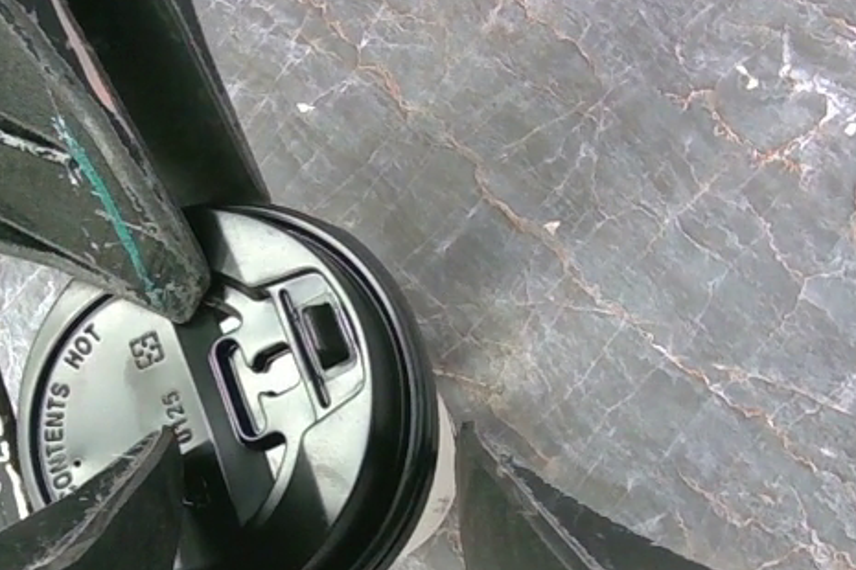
Q: How much does the wrist need to advance for the fingertips to be even with the black lid located at [284, 381]?
A: around 0.3 inches
